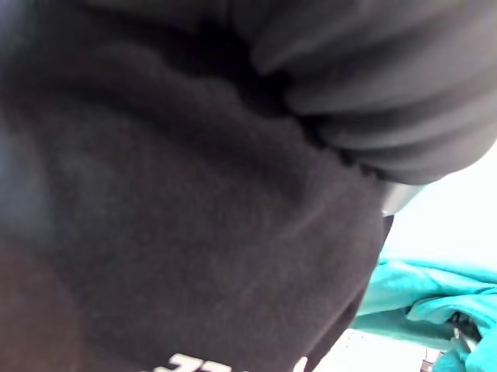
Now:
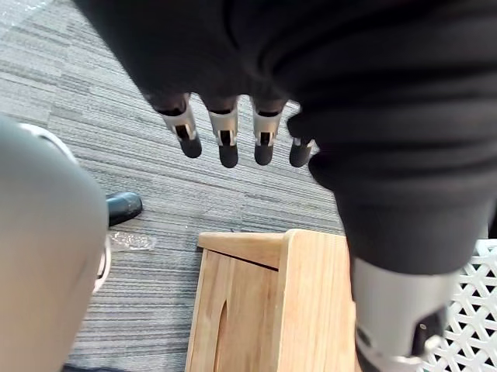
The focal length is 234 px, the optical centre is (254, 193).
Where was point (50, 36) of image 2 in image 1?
out of view
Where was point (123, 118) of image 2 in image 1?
out of view
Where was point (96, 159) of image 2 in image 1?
out of view
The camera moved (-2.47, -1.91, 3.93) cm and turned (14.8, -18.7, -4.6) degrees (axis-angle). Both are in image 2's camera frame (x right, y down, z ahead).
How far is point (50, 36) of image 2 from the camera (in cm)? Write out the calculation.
Match in image 1: out of view, so can't triangulate
Depth ≈ 52.6 cm
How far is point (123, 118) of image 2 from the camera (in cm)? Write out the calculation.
Match in image 1: out of view, so can't triangulate
Depth ≈ 57.3 cm
